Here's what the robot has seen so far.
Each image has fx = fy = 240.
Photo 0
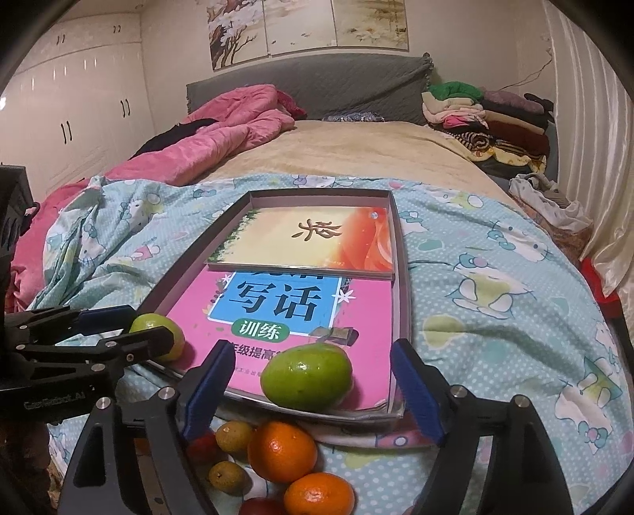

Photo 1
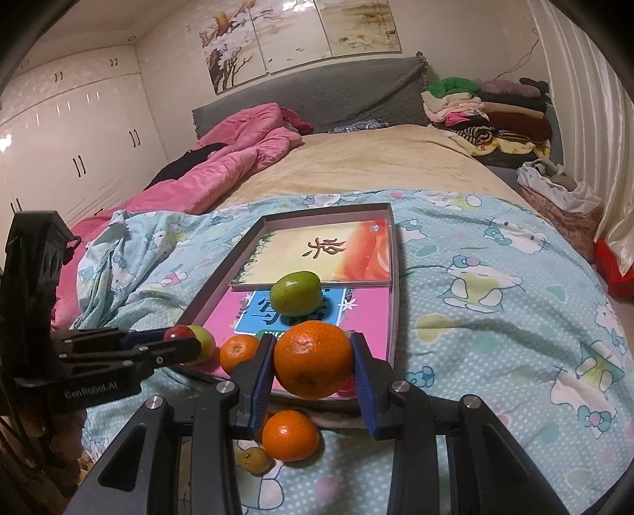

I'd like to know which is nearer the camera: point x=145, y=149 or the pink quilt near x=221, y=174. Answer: the pink quilt near x=221, y=174
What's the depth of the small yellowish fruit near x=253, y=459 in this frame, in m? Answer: The depth is 0.140 metres.
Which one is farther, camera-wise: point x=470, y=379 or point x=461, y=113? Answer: That would be point x=461, y=113.
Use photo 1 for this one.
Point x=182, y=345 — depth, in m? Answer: Depth: 0.153 metres.
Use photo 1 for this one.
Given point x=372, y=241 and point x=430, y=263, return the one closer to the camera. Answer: Point x=430, y=263 is nearer.
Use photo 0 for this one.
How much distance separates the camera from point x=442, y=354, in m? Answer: Its depth is about 0.154 metres.
